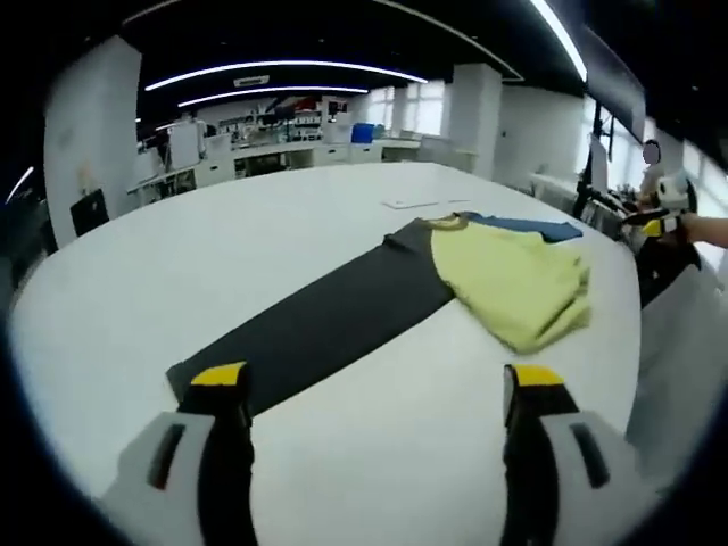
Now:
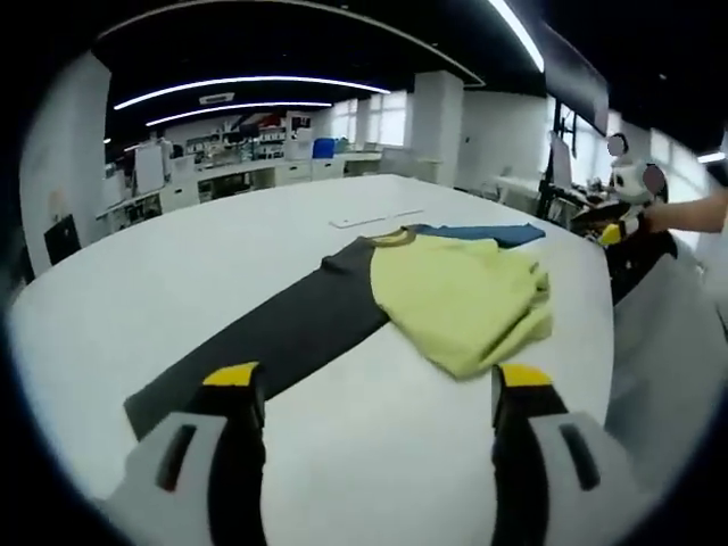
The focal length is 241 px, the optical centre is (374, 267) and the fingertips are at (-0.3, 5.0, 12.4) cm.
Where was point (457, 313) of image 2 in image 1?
[514, 295]
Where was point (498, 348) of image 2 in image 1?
[550, 330]
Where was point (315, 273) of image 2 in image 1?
[378, 249]
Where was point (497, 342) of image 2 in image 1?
[549, 324]
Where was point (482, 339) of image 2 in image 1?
[538, 320]
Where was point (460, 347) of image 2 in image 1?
[520, 325]
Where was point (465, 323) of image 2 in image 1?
[522, 305]
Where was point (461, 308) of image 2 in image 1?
[516, 292]
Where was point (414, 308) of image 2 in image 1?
[478, 288]
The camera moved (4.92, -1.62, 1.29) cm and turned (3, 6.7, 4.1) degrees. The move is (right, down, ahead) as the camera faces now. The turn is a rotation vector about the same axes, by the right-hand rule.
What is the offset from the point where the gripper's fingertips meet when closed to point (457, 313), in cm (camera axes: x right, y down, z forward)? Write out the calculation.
Match in image 1: (514, 295)
Lens distortion: too large to triangulate
Depth ≈ 27.5 cm
Right of the camera ≈ 10.0 cm
Down from the camera ≈ 5.5 cm
Offset = (right, down, depth) - fingertips = (10.0, 5.5, 27.5) - (-0.3, 5.0, 12.4) = (10.3, 0.5, 15.1) cm
Between the fingers? no
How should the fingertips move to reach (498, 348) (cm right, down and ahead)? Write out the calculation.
Match in image 1: (550, 330)
Lens distortion: noticeable, but triangulation still works here
With the camera's turn undone = (550, 330) rotated by (-3, -6.7, -4.1) degrees = (516, 327)
Disparity in y = 327 - 348 = -21 px
Pixels from centre = 327 - 267 = 60 px
Depth = (focal length · move down - pixels from centre · move ahead) / disparity = (241 · (-1.62) - 60 · 1.29) / (-21) = (-390.42 - 77.4) / (-21) = -467.82 / (-21) = 22.3 cm
Right of the camera ≈ 13.3 cm
Down from the camera ≈ 8.6 cm
Offset = (right, down, depth) - fingertips = (13.3, 8.6, 22.3) - (-0.3, 5.0, 12.4) = (13.6, 3.6, 9.9) cm
Between the fingers? no
